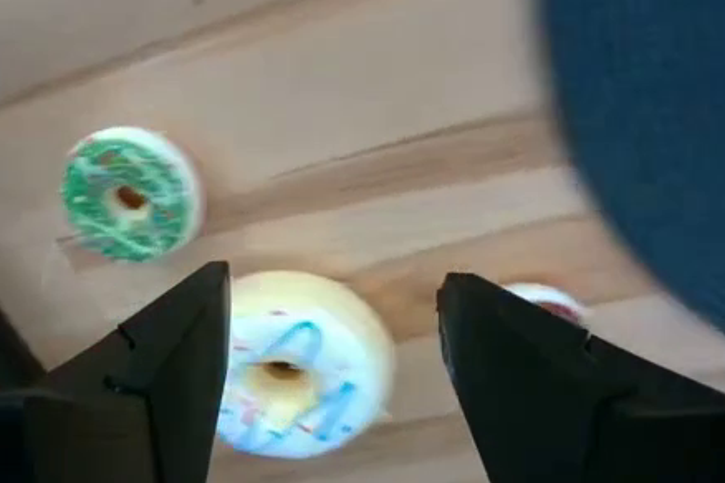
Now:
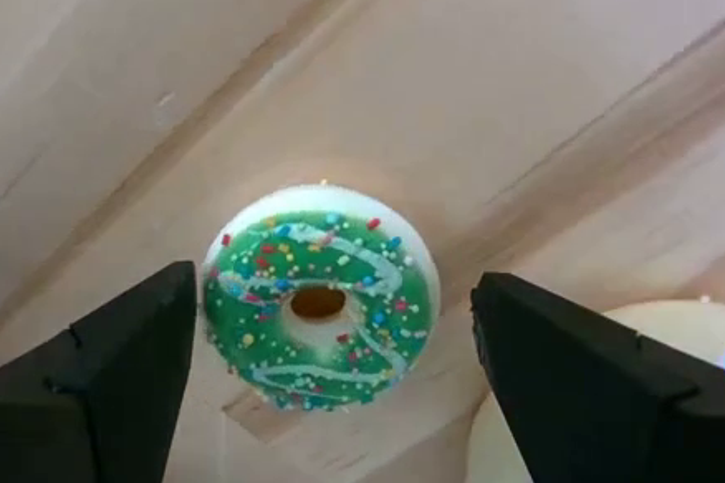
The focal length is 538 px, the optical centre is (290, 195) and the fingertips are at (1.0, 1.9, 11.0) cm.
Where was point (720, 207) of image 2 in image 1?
[375, 240]
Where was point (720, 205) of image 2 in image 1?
[376, 239]
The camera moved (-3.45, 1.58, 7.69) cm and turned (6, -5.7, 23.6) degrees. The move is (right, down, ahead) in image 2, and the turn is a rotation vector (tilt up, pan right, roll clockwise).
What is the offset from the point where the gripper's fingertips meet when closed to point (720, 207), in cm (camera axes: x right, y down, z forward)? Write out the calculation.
In image 1: (375, 240)
Lens distortion: small
Without the rotation = (375, 240) rotated by (-6, 5.7, -23.6) degrees = (454, 247)
Shift in x = 454 − 720 = -266 px
Pixels from centre = 454 − 290 = 164 px
Depth = (focal length × move right − pixels from centre × move ahead) ÷ shift = (538 × (-3.45) − 164 × 7.69) ÷ (-266) = (-1856.1 − 1261.16) ÷ (-266) = -3117.26 ÷ (-266) = 11.7 cm
Right of the camera ≈ 9.5 cm
Down from the camera ≈ 0.3 cm
Offset = (right, down, depth) − fingertips = (9.5, 0.3, 11.7) − (1.0, 1.9, 11.0) = (8.5, -1.6, 0.7) cm
Would closing now pinch that exact spot? no
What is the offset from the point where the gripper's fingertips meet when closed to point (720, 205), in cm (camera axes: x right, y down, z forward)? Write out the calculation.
In image 1: (376, 239)
Lens distortion: small
Without the rotation = (376, 239) rotated by (-6, 5.7, -23.6) degrees = (454, 246)
Shift in x = 454 − 720 = -266 px
Pixels from centre = 454 − 290 = 164 px
Depth = (focal length × move right − pixels from centre × move ahead) ÷ shift = (538 × (-3.45) − 164 × 7.69) ÷ (-266) = (-1856.1 − 1261.16) ÷ (-266) = -3117.26 ÷ (-266) = 11.7 cm
Right of the camera = (x − centre x) × depth ÷ focal length = (720 − 290) × 11.7 ÷ 538 = 9.4 cm
Down from the camera = (y − centre y) × depth ÷ focal length = (205 − 195) × 11.7 ÷ 538 = 0.2 cm
Offset = (right, down, depth) − fingertips = (9.4, 0.2, 11.7) − (1.0, 1.9, 11.0) = (8.4, -1.7, 0.7) cm
Would closing now pinch that exact spot? no
